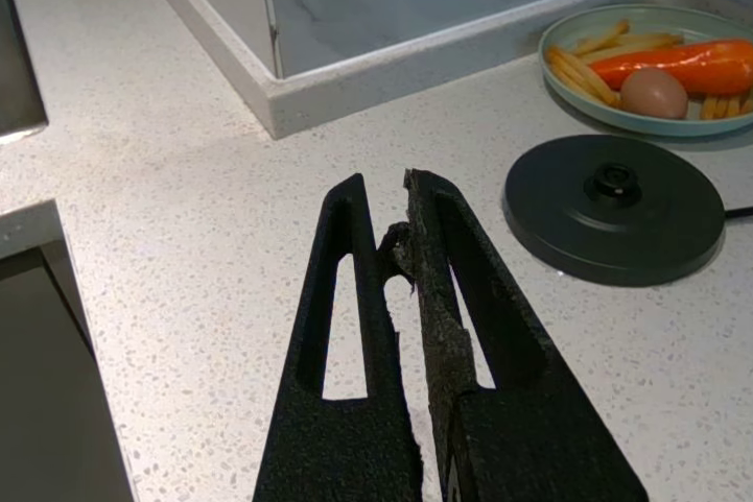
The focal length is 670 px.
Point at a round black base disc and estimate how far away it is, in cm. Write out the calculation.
Position in the image: (612, 211)
Edges: (502, 198), (725, 223)
Apparent span = √((725 - 502)² + (223 - 198)²) = 224 px
Actual span ≈ 13.4 cm
Distance = focal length · actual span / apparent span = 670 · 13.4 / 224 = 40.1 cm
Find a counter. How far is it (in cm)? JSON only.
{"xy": [198, 146], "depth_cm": 53.7}
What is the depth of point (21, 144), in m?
0.56
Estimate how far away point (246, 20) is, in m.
0.54
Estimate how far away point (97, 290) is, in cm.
42.9
